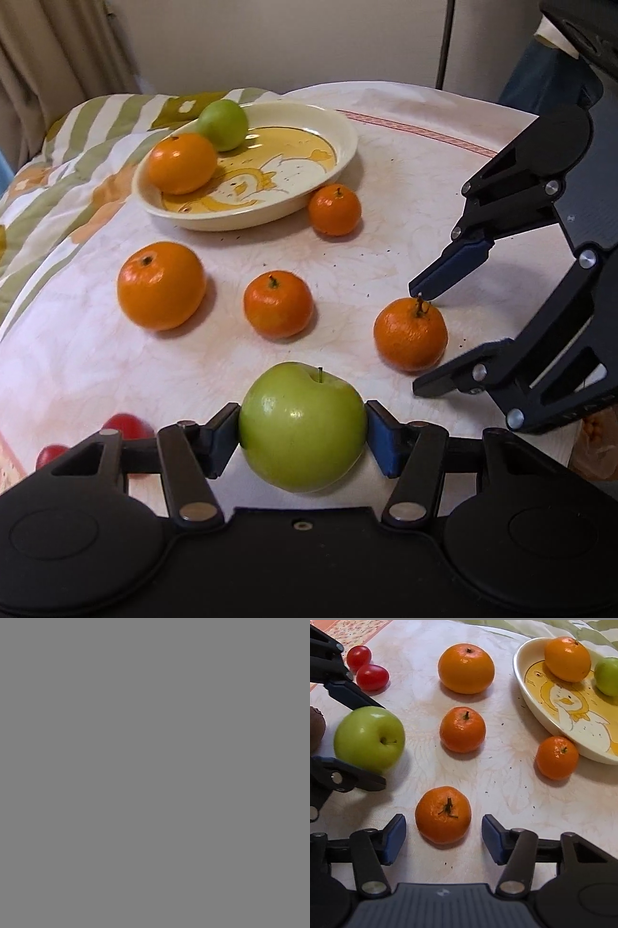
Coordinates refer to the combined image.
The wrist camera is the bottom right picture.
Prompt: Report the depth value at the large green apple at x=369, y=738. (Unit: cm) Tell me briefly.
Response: The large green apple at x=369, y=738 is at a depth of 14.2cm.

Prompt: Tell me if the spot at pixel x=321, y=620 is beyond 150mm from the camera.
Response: Yes.

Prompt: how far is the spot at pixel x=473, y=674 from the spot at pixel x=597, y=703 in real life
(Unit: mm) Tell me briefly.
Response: Straight-line distance, the spot at pixel x=597, y=703 to the spot at pixel x=473, y=674: 162mm.

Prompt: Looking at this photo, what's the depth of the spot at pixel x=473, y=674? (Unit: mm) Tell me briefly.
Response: The z-distance from the camera to the spot at pixel x=473, y=674 is 209mm.

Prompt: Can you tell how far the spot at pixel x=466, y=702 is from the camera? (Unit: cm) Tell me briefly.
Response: The spot at pixel x=466, y=702 is at a depth of 23.0cm.

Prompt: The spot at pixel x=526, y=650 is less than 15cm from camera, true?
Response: No.

